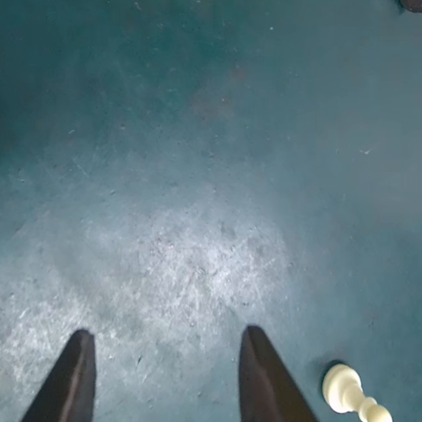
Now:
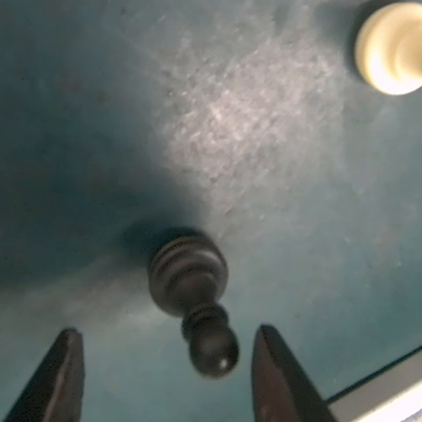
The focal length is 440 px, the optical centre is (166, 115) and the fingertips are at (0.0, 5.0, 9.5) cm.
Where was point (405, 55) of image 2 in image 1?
[347, 397]
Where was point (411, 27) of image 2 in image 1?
[350, 383]
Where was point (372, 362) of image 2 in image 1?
out of view
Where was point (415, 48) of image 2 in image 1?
[352, 395]
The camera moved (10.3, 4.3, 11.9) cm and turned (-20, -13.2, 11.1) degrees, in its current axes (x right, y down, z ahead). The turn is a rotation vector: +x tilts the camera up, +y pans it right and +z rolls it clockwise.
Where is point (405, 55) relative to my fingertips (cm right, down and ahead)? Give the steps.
In image 1: (347, 397)
Lens distortion: small, but non-square pixels can throw off triangulation
Depth ≈ 10.0 cm
Right of the camera = (x - centre x) · depth / focal length = (405 - 166) · 10.0 / 440 = 5.4 cm
Down from the camera = (y - centre y) · depth / focal length = (55 - 115) · 10.0 / 440 = -1.4 cm
Offset = (right, down, depth) - fingertips = (5.4, -1.4, 10.0) - (0.0, 5.0, 9.5) = (5.4, -6.4, 0.5) cm
Between the fingers? no
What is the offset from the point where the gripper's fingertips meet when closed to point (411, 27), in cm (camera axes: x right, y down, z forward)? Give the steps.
In image 1: (350, 383)
Lens distortion: small, but non-square pixels can throw off triangulation
Depth ≈ 10.0 cm
Right of the camera = (x - centre x) · depth / focal length = (411 - 166) · 10.0 / 440 = 5.6 cm
Down from the camera = (y - centre y) · depth / focal length = (27 - 115) · 10.0 / 440 = -2.0 cm
Offset = (right, down, depth) - fingertips = (5.6, -2.0, 10.0) - (0.0, 5.0, 9.5) = (5.6, -7.0, 0.5) cm
Between the fingers? no
